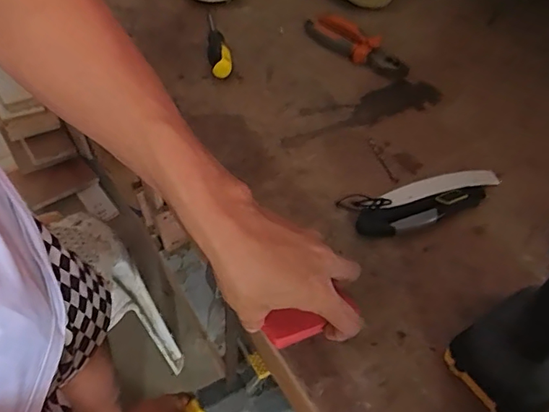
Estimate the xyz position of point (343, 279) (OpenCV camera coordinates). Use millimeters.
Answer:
(57, 61, 410)

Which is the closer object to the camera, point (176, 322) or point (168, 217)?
point (168, 217)

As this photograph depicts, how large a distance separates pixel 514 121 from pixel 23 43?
0.58 metres

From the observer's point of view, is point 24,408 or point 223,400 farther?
point 223,400

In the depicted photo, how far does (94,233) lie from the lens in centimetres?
100.5

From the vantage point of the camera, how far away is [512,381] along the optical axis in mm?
369

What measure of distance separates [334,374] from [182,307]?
103.0 centimetres

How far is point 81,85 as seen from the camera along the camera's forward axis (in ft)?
0.96

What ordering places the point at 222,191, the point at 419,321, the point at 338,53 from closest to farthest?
the point at 222,191 → the point at 419,321 → the point at 338,53

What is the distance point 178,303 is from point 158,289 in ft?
0.25

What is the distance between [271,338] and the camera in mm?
427

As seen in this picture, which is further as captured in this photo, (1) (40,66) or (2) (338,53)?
(2) (338,53)

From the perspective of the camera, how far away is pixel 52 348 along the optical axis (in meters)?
0.43

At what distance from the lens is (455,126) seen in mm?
634

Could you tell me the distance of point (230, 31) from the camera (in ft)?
2.61

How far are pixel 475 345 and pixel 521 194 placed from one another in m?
0.23

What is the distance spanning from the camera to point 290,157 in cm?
59.0

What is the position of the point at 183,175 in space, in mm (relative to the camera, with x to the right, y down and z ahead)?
(-60, -20, 317)

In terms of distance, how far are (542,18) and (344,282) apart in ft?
2.16

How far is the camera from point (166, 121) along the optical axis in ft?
1.03

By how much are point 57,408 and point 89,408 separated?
7.88 inches

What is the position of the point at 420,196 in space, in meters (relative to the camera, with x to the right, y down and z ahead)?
(0.157, -0.010, 0.535)

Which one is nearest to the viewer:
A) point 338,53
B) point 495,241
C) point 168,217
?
point 495,241
